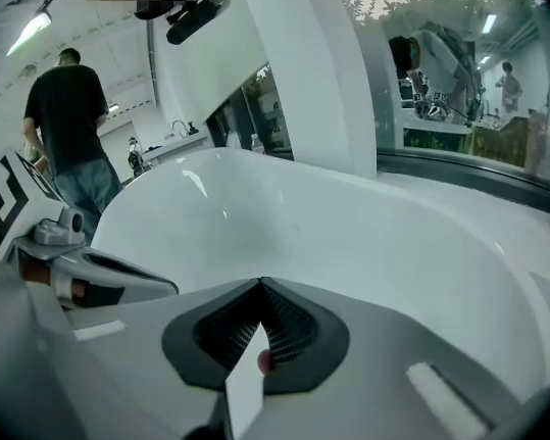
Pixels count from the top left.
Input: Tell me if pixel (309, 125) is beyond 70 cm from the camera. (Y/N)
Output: N.
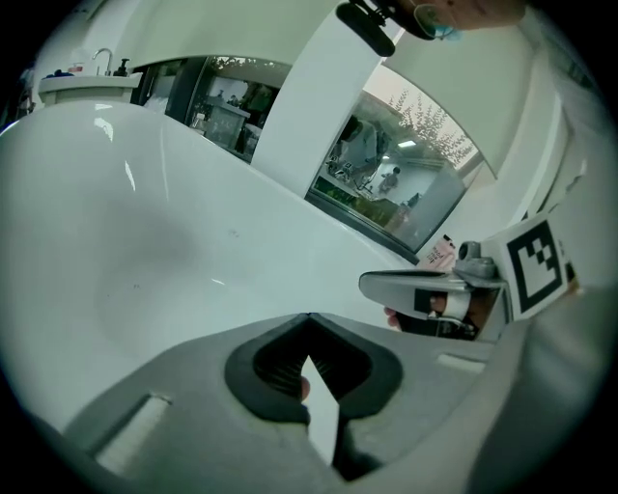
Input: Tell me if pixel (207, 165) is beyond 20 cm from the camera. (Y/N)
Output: Y.
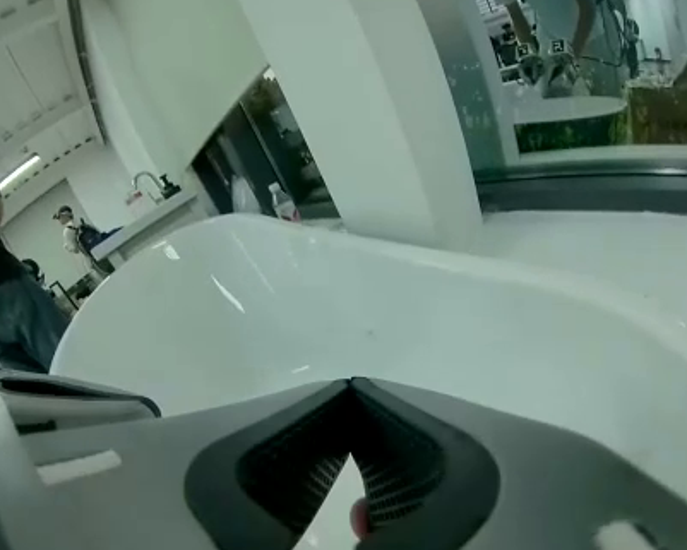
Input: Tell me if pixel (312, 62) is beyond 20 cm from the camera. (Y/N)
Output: Y.
